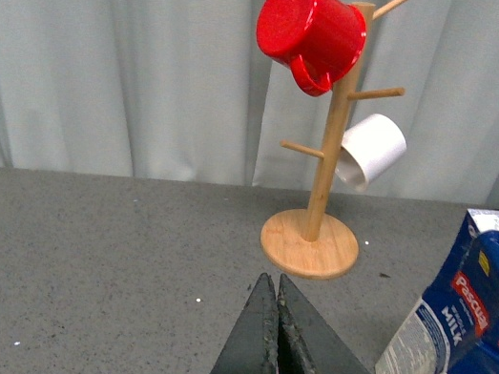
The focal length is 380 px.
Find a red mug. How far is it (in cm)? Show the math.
Position in the image: (311, 32)
Edges: (280, 62), (339, 1)
Size in pixels = √((339 - 280)² + (62 - 1)²) = 85 px
True size ≈ 6.7 cm
Distance = focal length · true size / size in pixels = 380 · 6.7 / 85 = 30.0 cm
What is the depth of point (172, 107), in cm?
56.2
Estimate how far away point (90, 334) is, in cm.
38.5
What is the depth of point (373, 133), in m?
0.429
